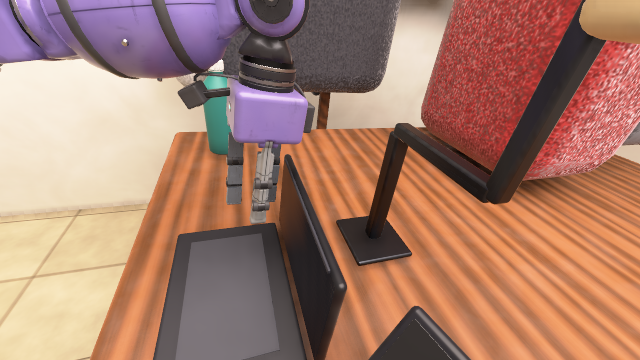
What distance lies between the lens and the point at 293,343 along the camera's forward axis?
12.62 inches

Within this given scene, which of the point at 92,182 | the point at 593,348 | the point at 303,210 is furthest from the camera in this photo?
the point at 92,182

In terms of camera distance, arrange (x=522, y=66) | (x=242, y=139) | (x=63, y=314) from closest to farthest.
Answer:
(x=242, y=139)
(x=522, y=66)
(x=63, y=314)

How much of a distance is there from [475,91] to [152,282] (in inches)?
31.58

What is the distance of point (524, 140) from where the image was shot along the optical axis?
0.214 metres

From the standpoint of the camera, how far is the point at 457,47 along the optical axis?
71.4cm

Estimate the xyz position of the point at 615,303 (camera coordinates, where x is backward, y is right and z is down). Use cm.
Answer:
(-43.5, 49.2, 20.6)

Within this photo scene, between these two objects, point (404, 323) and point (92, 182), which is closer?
point (404, 323)

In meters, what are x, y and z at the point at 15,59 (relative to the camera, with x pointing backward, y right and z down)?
(-0.244, -0.284, -0.112)

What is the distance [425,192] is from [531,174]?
0.784ft

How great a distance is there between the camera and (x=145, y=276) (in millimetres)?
393

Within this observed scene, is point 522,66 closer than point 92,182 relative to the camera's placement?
Yes

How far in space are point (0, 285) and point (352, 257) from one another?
1583 mm

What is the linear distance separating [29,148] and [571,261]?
2.112 m

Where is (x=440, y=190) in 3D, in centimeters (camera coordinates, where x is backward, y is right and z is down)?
(-68.5, 31.6, 2.8)

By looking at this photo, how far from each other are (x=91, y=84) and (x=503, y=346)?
1.731 meters

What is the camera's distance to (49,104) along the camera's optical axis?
122.9 centimetres

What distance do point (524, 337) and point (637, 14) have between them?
41.6 cm

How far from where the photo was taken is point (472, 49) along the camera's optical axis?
671 mm

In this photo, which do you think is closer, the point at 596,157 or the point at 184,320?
the point at 184,320

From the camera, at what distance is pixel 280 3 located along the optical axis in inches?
9.34

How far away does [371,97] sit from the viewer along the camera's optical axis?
5.552 feet

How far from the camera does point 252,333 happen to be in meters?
0.324
